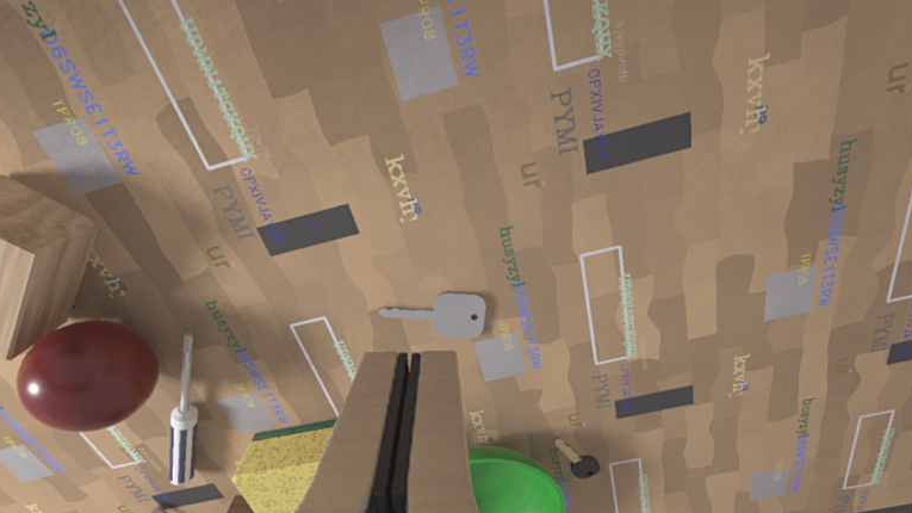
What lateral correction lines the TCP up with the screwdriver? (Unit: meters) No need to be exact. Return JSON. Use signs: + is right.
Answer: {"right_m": -0.15}
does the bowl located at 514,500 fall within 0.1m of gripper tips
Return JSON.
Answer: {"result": false}
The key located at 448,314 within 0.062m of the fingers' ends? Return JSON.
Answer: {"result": false}
